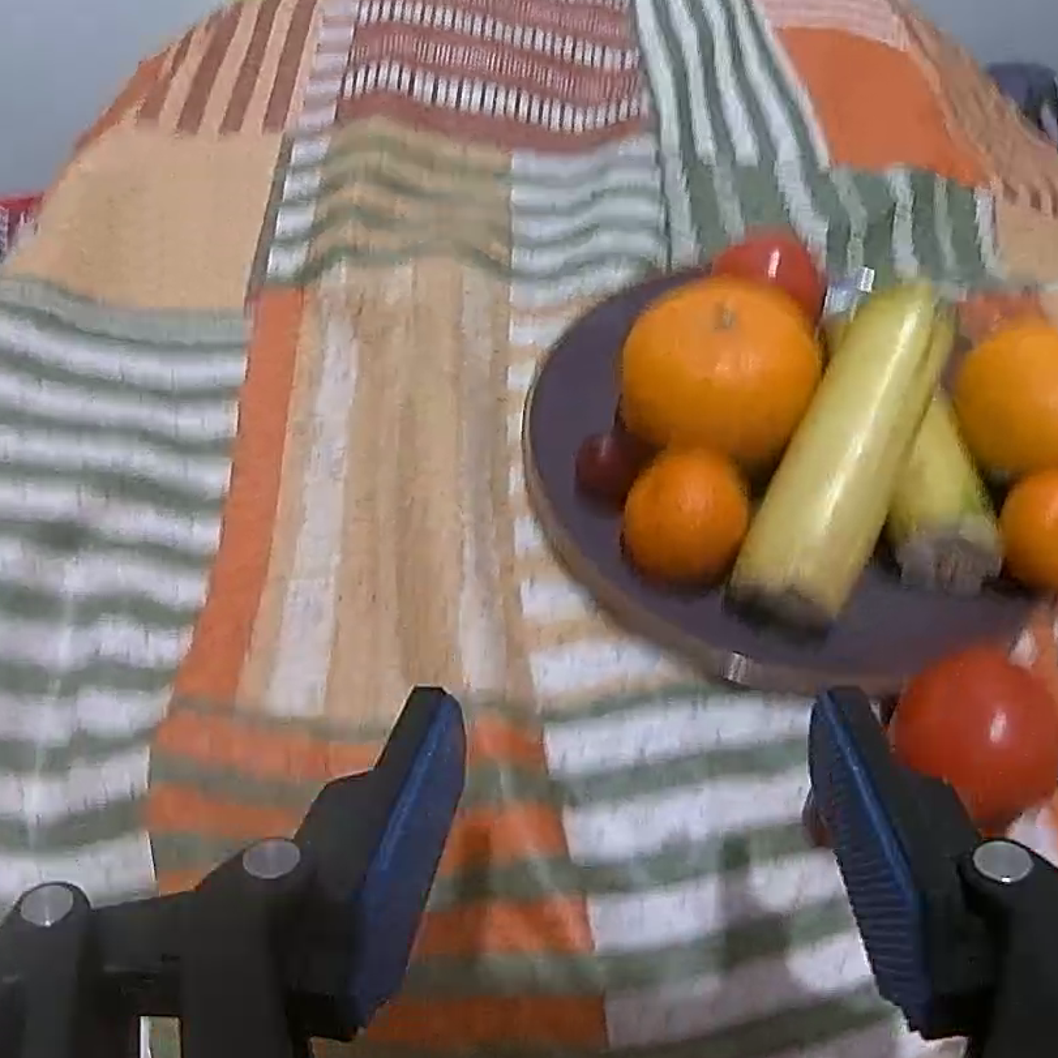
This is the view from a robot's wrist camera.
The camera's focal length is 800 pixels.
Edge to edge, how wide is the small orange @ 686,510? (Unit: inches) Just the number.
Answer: 1.4
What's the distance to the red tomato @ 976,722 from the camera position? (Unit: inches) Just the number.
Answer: 6.9
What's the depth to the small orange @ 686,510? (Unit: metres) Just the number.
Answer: 0.223
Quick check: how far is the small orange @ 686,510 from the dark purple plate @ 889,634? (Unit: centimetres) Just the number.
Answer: 7.3
